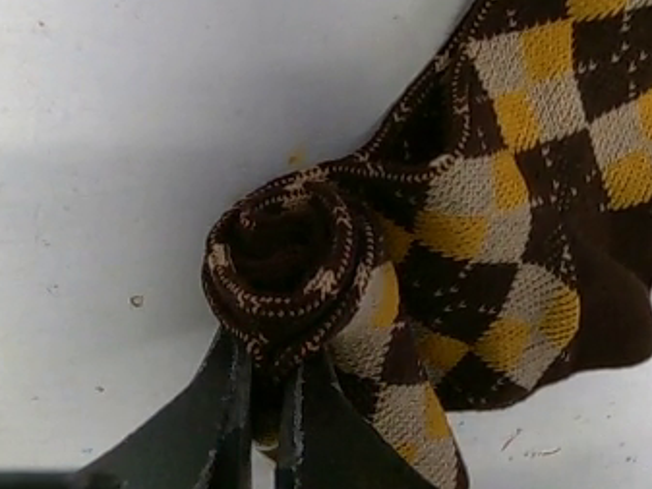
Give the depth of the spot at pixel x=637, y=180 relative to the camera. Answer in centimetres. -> roughly 17.7 centimetres
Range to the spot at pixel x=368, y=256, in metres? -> roughly 0.138 metres
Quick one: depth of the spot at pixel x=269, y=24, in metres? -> roughly 0.138 metres
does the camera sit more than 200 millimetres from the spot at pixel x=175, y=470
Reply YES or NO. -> NO
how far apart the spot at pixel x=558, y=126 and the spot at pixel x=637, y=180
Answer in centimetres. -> roughly 2.9 centimetres
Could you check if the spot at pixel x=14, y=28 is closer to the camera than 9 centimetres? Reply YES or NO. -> NO
